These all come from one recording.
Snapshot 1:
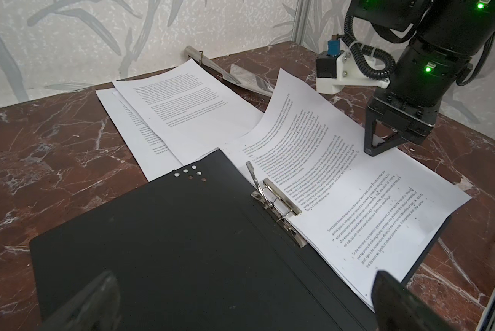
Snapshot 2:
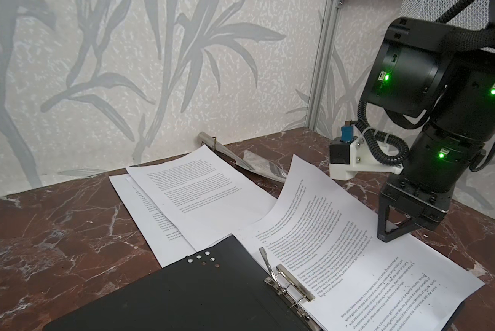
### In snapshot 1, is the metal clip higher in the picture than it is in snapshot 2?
yes

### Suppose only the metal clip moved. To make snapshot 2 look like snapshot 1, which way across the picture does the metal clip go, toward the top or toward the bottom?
toward the top

